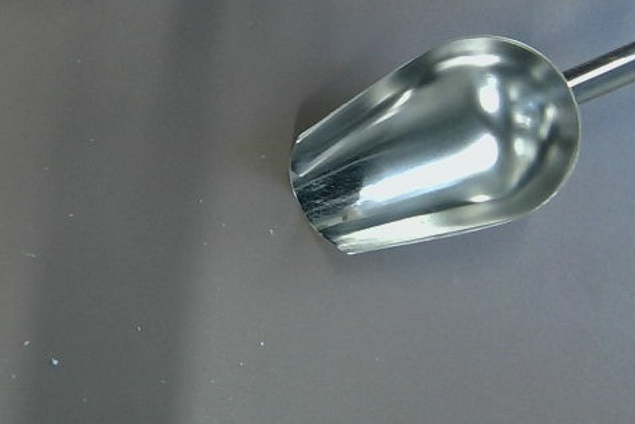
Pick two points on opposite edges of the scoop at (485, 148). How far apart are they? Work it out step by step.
Real span: about 10.3 cm
Endpoints: (461, 38), (502, 223)
Span in pixels = sqrt((502 - 461)^2 + (223 - 38)^2) = 189 px
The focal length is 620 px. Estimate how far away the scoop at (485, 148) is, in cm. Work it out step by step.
Distance = focal length * real span / span in pixels = 620 * 10.3 / 189 = 33.8 cm
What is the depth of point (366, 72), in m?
0.360
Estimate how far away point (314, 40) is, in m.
0.361
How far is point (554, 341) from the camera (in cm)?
35.1
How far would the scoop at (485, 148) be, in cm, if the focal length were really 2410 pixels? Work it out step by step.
Distance = focal length * real span / span in pixels = 2410 * 10.3 / 189 = 131.3 cm
